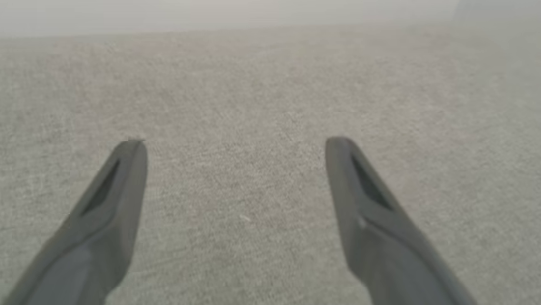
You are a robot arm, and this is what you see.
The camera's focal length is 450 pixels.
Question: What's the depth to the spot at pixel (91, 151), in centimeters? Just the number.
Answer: 19.5

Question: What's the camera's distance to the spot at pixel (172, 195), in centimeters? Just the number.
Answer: 18.5

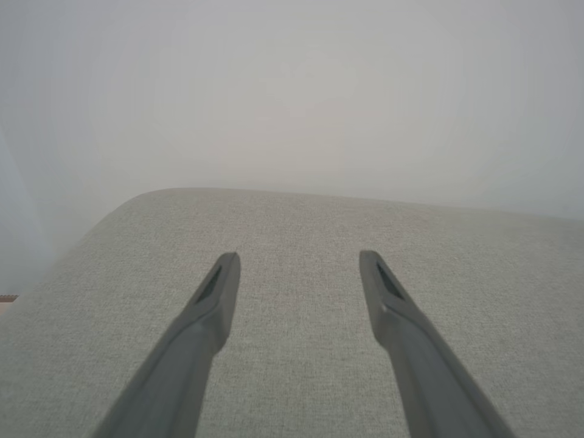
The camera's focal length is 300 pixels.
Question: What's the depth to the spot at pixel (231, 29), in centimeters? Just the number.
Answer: 48.6

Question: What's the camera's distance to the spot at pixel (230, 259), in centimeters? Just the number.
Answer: 10.2

